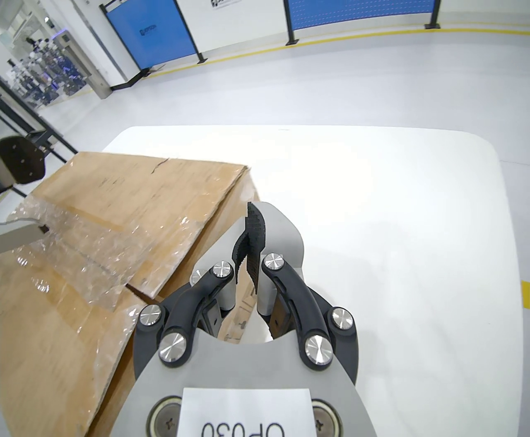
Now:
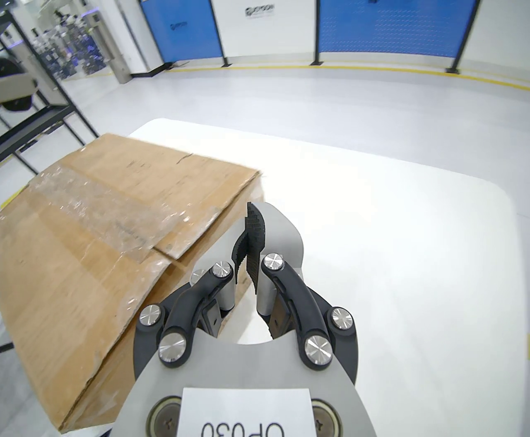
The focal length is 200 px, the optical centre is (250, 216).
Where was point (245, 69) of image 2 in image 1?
[222, 61]
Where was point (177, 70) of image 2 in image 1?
[155, 75]
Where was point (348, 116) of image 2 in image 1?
[330, 91]
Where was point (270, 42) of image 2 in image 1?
[241, 29]
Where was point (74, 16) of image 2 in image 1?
[46, 40]
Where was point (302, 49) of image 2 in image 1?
[275, 30]
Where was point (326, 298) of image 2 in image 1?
hidden
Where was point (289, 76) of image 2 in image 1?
[266, 61]
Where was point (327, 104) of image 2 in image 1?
[308, 83]
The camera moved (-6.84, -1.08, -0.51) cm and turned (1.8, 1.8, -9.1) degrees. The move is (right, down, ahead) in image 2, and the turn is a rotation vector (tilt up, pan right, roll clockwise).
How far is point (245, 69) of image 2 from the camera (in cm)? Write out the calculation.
In image 1: (222, 61)
Lens distortion: too large to triangulate
Depth ≈ 263.8 cm
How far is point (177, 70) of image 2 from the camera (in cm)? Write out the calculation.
In image 1: (155, 75)
Lens distortion: too large to triangulate
Depth ≈ 321.9 cm
